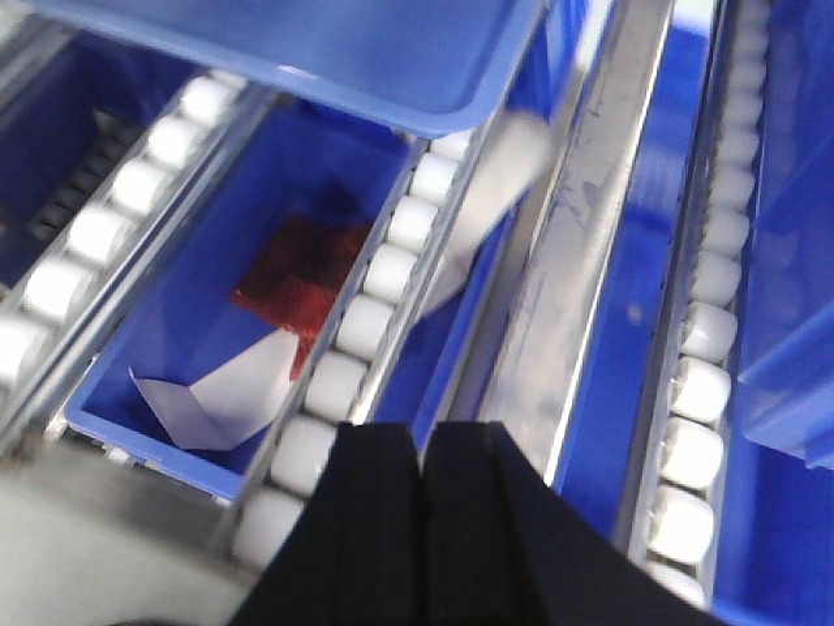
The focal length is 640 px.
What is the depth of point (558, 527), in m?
0.083
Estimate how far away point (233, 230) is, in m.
0.851
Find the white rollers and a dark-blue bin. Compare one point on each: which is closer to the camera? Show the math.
White rollers: at (391, 269), depth ≈ 34.0 cm
Dark-blue bin: at (197, 326), depth ≈ 83.3 cm
Comparison: 34.0 < 83.3
Closer to the camera: white rollers
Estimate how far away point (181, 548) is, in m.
0.252
